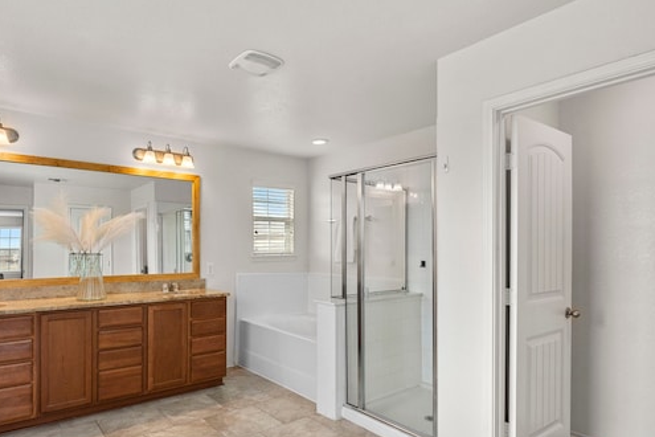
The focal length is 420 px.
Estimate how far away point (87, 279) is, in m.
3.525
